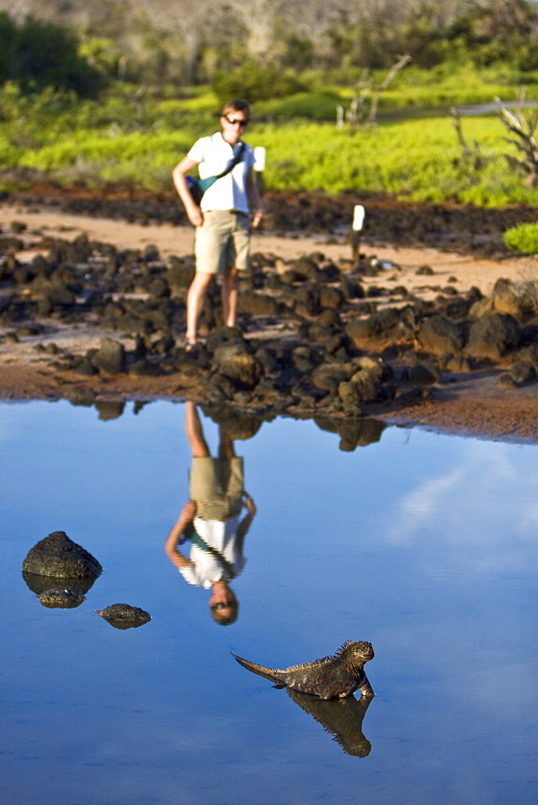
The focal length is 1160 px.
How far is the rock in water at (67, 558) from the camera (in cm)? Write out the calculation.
Edges: (22, 562), (102, 569)
True size ≈ 33.2 cm
Size in the image = √((102 - 22)² + (569 - 562)²) = 80 px
Depth = focal length × true size / size in the image = 1160 × 33.2 / 80 = 481.4 cm
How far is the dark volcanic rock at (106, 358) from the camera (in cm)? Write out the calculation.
Edges: (108, 338), (108, 373)
True size ≈ 26.0 cm
Size in the image = 373 - 338 = 35 px
Depth = focal length × true size / size in the image = 1160 × 26.0 / 35 = 861.7 cm
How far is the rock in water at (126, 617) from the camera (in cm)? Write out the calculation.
Edges: (99, 614), (149, 615)
True size ≈ 19.2 cm
Size in the image = √((149 - 99)² + (615 - 614)²) = 50 px
Depth = focal length × true size / size in the image = 1160 × 19.2 / 50 = 445.4 cm
